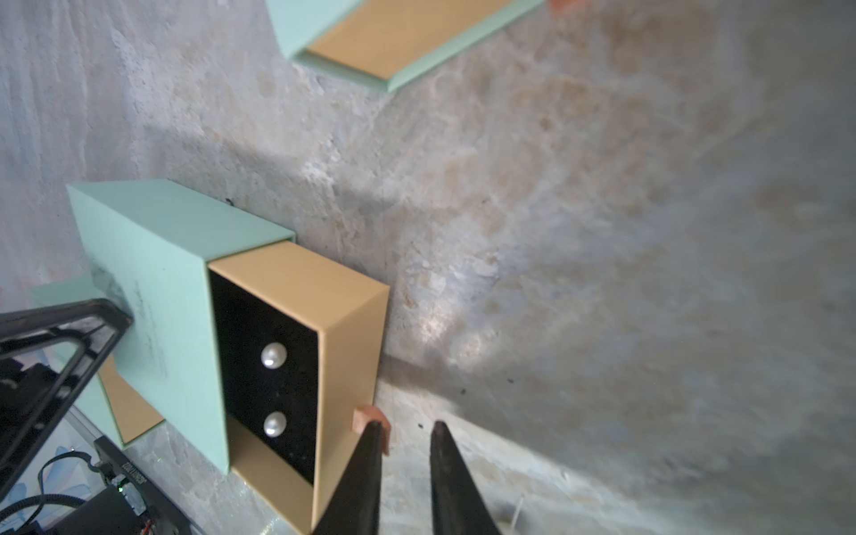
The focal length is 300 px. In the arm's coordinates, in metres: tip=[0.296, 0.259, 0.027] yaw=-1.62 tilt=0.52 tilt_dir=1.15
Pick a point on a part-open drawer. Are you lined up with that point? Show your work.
Part-open drawer: at (342, 315)
Going straight down, the gripper lands at: (430, 408)
Gap right in the picture: about -0.016 m
Gap up in the picture: about 0.041 m
Picture right, in the arm's axes = (cos(yaw), sin(yaw)) = (cos(-1.62), sin(-1.62)) = (-0.049, -0.999)
Picture up, in the arm's axes = (-sin(yaw), cos(yaw)) = (0.999, -0.049)
Move = gap right * picture right + gap up * picture up = -0.016 * (-0.049, -0.999) + 0.041 * (0.999, -0.049) = (0.042, 0.014) m
Goal = tip + move = (0.296, 0.259) + (0.042, 0.014) = (0.338, 0.273) m
Length of the move = sqrt(0.042^2 + 0.014^2) = 0.044 m
Lined up (within 0.02 m)? 0.044 >= 0.02, so no
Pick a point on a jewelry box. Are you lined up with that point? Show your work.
Jewelry box: at (152, 297)
Going straight down, the gripper lands at: (430, 408)
Gap right in the picture: about -0.098 m
Gap up in the picture: about 0.034 m
Picture right, in the arm's axes = (cos(yaw), sin(yaw)) = (cos(-1.62), sin(-1.62)) = (-0.049, -0.999)
Picture up, in the arm's axes = (-sin(yaw), cos(yaw)) = (0.999, -0.049)
Move = gap right * picture right + gap up * picture up = -0.098 * (-0.049, -0.999) + 0.034 * (0.999, -0.049) = (0.039, 0.096) m
Goal = tip + move = (0.296, 0.259) + (0.039, 0.096) = (0.335, 0.355) m
Length of the move = sqrt(0.039^2 + 0.096^2) = 0.104 m
Lined up (within 0.02 m)? 0.104 >= 0.02, so no
